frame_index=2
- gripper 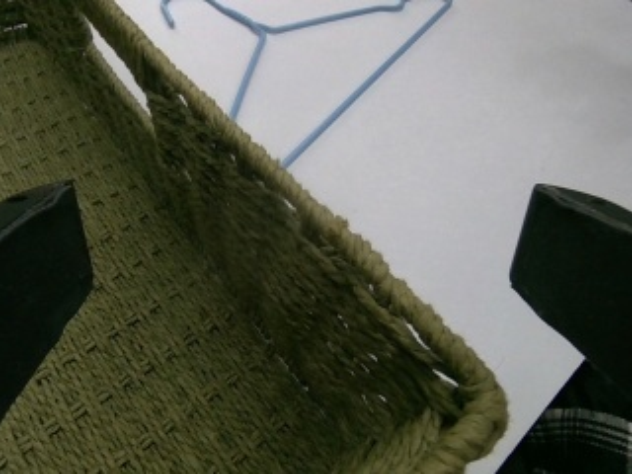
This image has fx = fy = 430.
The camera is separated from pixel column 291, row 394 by 0.199 metres.
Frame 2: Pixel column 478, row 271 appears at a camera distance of 0.267 metres.
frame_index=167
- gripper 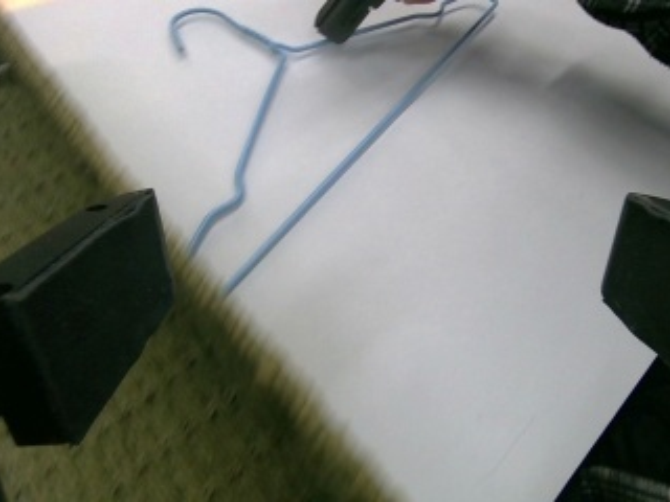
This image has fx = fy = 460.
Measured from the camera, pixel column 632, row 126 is 0.359 metres away.
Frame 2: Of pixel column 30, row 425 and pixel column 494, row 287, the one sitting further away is pixel column 494, row 287.
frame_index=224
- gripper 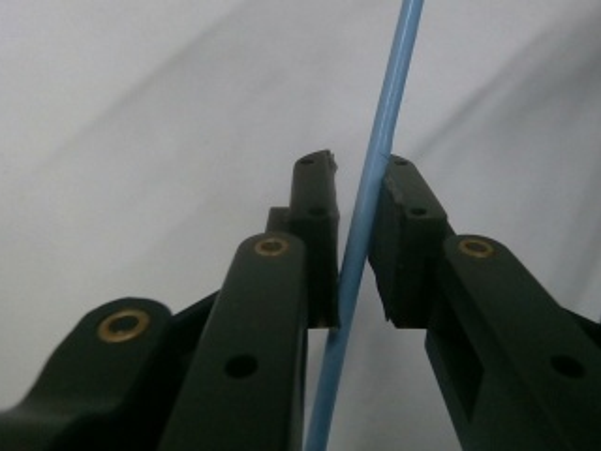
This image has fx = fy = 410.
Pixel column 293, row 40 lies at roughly 0.154 metres from the camera.
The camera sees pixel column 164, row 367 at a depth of 0.062 metres.
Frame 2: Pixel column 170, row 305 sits 0.211 metres from the camera.
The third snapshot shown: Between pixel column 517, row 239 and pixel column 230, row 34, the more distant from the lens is pixel column 230, row 34.
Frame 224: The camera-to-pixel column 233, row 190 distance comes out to 0.138 metres.
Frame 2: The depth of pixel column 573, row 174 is 0.341 metres.
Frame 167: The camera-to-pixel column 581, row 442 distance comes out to 0.215 metres.
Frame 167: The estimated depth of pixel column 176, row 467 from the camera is 0.199 metres.
